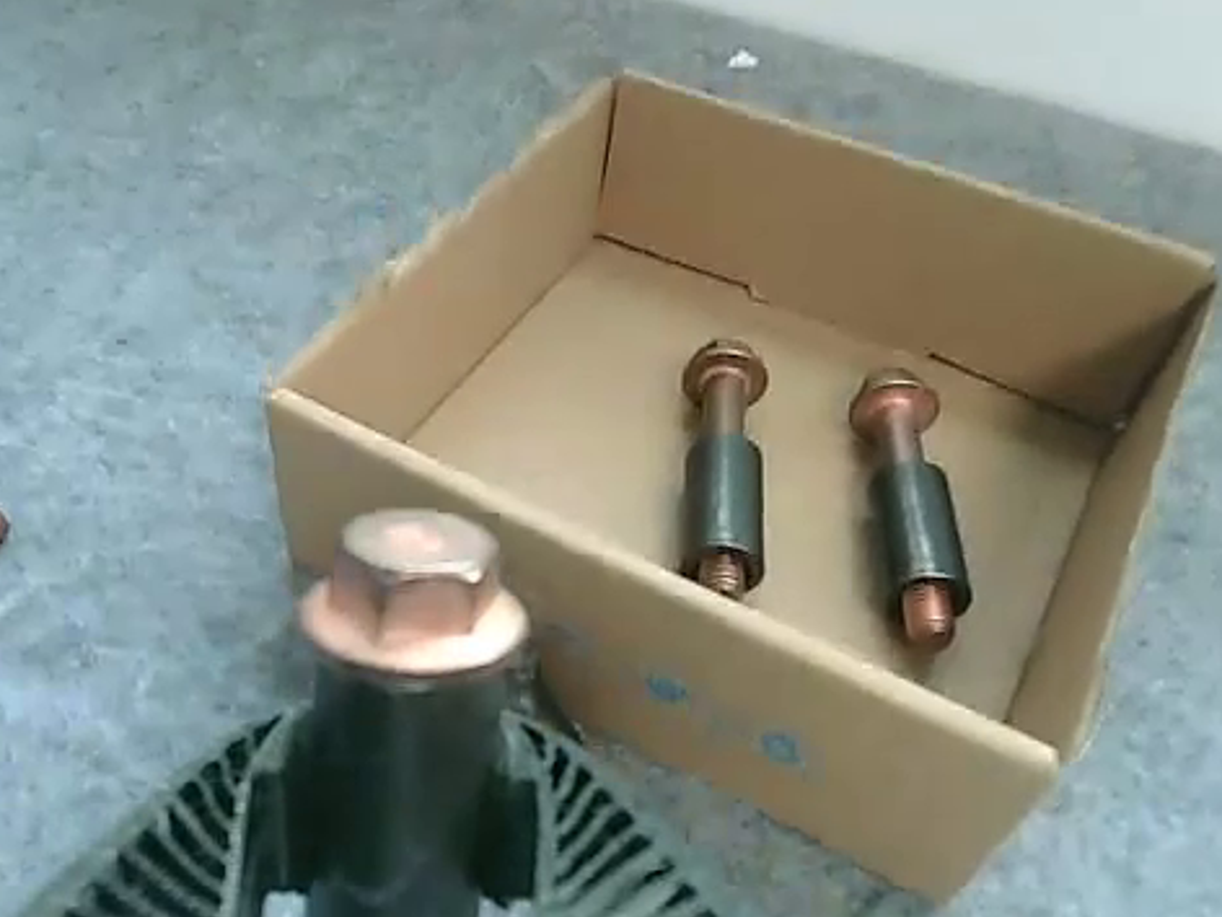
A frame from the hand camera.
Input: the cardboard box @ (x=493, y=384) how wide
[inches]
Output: 6.3
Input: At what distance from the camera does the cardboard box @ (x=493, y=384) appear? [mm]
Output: 307
